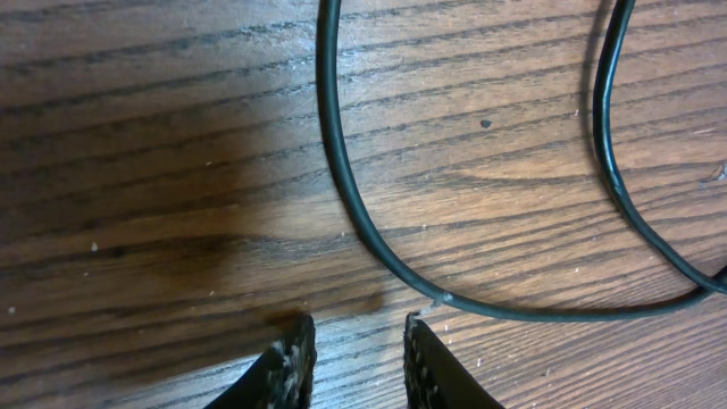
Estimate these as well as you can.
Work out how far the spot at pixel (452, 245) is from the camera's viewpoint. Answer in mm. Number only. 111
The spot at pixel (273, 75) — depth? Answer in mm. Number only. 83
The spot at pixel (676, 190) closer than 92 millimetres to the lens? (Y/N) N
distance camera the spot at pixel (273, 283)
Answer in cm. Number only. 9
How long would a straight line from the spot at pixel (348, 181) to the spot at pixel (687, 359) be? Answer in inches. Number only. 8
